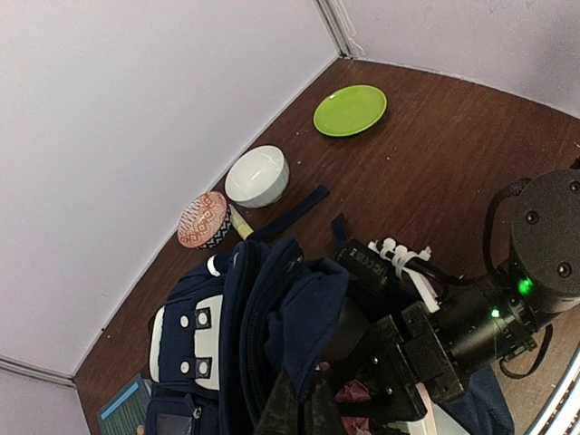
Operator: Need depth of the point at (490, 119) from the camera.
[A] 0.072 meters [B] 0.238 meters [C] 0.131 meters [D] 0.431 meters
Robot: D
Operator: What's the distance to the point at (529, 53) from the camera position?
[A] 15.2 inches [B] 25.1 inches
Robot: A
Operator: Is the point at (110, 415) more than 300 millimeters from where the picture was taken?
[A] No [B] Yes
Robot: B
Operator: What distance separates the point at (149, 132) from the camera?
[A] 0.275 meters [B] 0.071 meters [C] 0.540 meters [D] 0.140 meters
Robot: C
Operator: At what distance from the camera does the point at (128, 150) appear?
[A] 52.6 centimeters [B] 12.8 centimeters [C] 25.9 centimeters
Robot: A
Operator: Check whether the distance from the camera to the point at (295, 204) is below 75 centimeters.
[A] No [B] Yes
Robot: B
